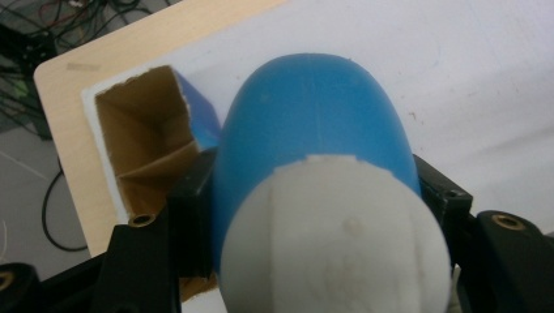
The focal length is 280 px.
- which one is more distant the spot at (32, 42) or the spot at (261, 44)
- the spot at (32, 42)
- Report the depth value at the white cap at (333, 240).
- 5.3 cm
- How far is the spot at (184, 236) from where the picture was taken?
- 7.6 cm
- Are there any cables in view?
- Yes, there are dark cables near the top left corner.
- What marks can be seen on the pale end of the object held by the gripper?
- Faint smudges or stains
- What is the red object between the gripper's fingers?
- It's blue and white, not red
